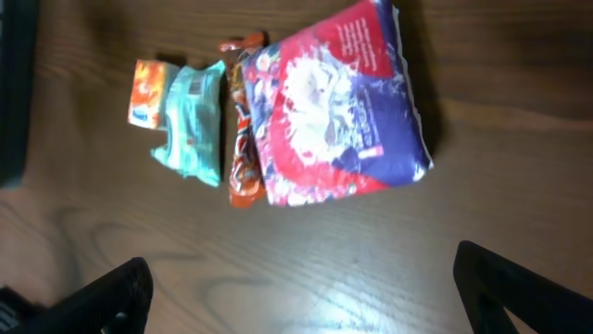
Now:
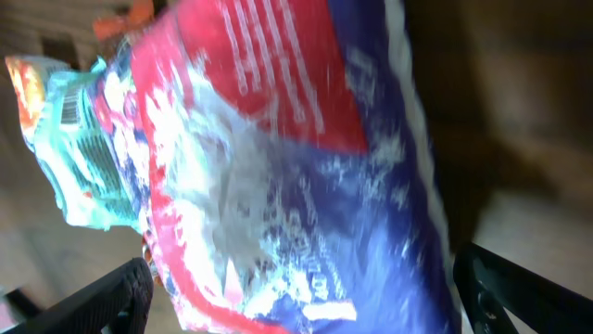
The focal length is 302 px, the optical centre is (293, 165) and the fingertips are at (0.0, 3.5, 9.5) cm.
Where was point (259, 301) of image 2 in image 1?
[336, 151]
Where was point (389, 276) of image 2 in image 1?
[399, 128]
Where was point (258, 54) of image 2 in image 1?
[352, 42]
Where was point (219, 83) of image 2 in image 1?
[334, 52]
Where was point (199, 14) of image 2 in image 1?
[326, 28]
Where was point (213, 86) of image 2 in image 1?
[331, 53]
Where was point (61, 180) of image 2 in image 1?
[175, 130]
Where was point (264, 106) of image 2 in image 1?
[353, 60]
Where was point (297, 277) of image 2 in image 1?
[357, 137]
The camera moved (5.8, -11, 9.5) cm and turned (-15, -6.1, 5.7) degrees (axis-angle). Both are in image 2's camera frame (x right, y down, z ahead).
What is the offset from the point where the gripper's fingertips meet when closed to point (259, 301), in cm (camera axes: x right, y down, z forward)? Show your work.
Same point in image 1: (336, 151)
Lens distortion: small
Corrected for the turn = (336, 151) rotated by (15, 6.1, -5.7) degrees = (367, 61)
Shift in y = 61 - 301 = -240 px
Pixels from centre = 61 - 165 = -104 px
Depth = (focal length * move down - pixels from centre * move ahead) / shift = (302 * (-11) - (-104) * 9.5) / (-240) = (-3322 - (-988)) / (-240) = -2334 / (-240) = 9.7 cm
Right of the camera = (x - centre x) * depth / focal length = (259 - 293) * 9.7 / 302 = -1.1 cm
Down from the camera = (y - centre y) * depth / focal length = (301 - 165) * 9.7 / 302 = 4.4 cm
Offset = (right, down, depth) - fingertips = (-1.1, 4.4, 9.7) - (0.0, 3.5, 9.5) = (-1.1, 0.9, 0.2) cm
Between the fingers? yes
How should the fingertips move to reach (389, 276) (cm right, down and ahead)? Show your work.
Same point in image 1: (399, 128)
Lens distortion: small
Corrected for the turn = (399, 128) rotated by (15, 6.1, -5.7) degrees = (438, 25)
Shift in y = 25 - 276 = -251 px
Pixels from centre = 25 - 165 = -140 px
Depth = (focal length * move down - pixels from centre * move ahead) / shift = (302 * (-11) - (-140) * 9.5) / (-251) = (-3322 - (-1330)) / (-251) = -1992 / (-251) = 7.9 cm
Right of the camera = (x - centre x) * depth / focal length = (389 - 293) * 7.9 / 302 = 2.5 cm
Down from the camera = (y - centre y) * depth / focal length = (276 - 165) * 7.9 / 302 = 2.9 cm
Offset = (right, down, depth) - fingertips = (2.5, 2.9, 7.9) - (0.0, 3.5, 9.5) = (2.5, -0.6, -1.6) cm
Between the fingers? maybe
